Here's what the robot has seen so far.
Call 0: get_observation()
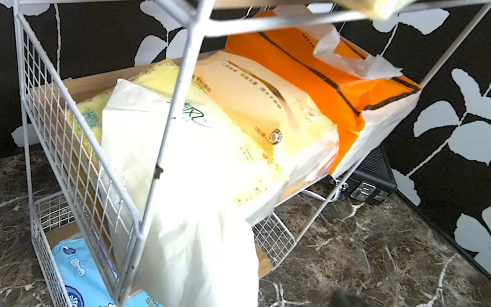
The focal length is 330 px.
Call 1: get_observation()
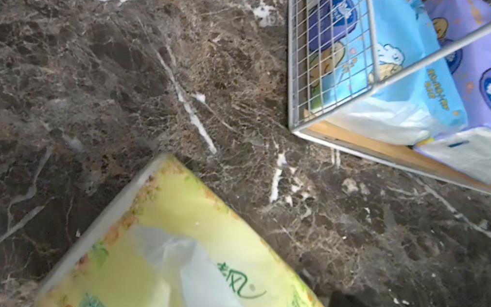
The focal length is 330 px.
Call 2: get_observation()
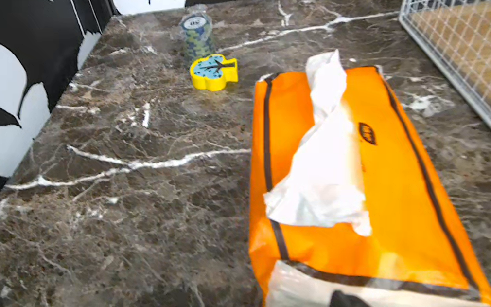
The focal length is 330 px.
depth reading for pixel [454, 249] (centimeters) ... 17
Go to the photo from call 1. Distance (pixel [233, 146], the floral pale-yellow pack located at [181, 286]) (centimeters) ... 12
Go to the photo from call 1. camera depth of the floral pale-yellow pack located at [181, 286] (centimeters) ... 15
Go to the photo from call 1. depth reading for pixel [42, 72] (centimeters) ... 19
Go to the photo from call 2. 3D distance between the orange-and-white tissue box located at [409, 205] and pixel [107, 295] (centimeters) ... 19
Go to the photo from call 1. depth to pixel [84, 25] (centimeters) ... 21
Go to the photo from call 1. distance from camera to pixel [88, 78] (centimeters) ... 20
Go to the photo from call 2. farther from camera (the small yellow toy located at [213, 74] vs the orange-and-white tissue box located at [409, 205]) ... small yellow toy
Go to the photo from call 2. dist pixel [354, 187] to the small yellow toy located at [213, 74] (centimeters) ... 23
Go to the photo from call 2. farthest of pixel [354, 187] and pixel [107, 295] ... pixel [107, 295]
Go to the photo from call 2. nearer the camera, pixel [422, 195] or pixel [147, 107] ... pixel [422, 195]
